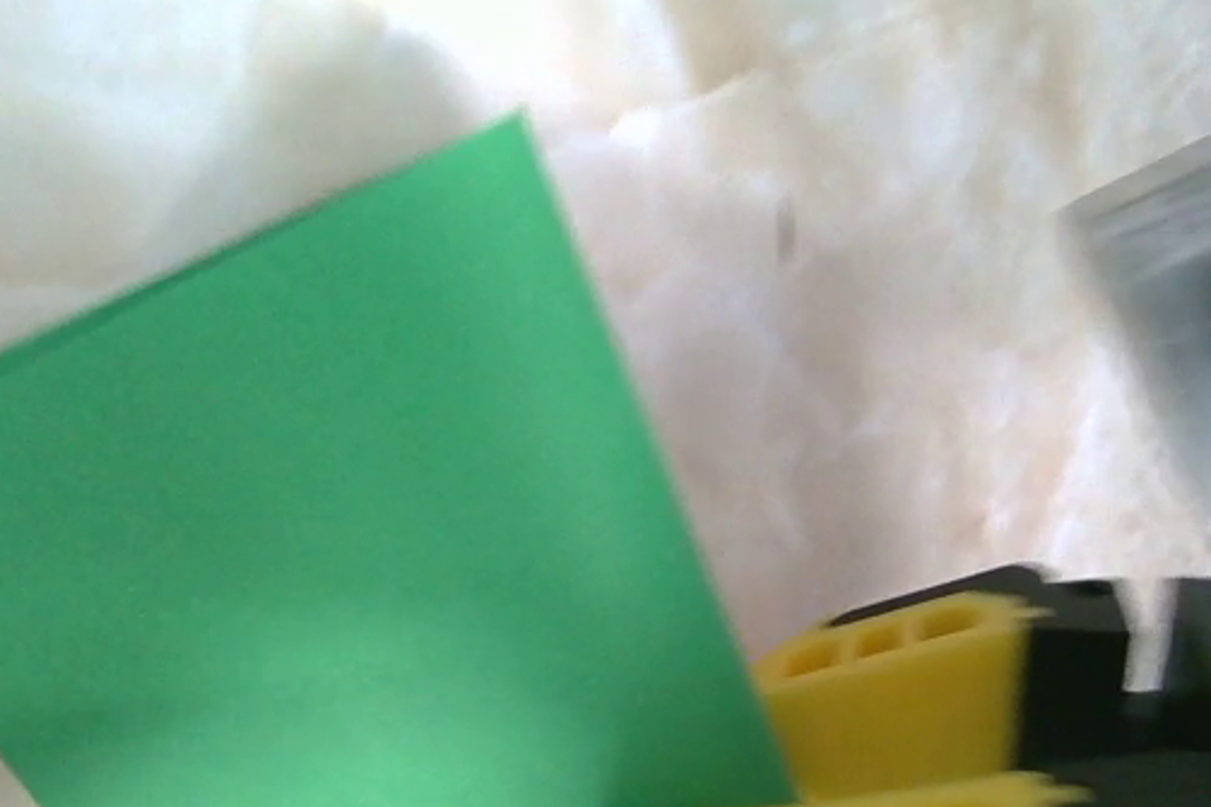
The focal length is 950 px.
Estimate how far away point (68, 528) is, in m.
0.099
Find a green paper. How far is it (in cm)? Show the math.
Position in the image: (294, 557)
Edges: (3, 757), (655, 458)
Size in the image = sqrt((655 - 3)**2 + (757 - 458)**2) = 717 px
Real size ~ 8.6 cm
Distance = focal length * real size / size in the image = 950 * 8.6 / 717 = 11.4 cm
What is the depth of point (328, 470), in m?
0.113
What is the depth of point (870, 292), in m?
0.207
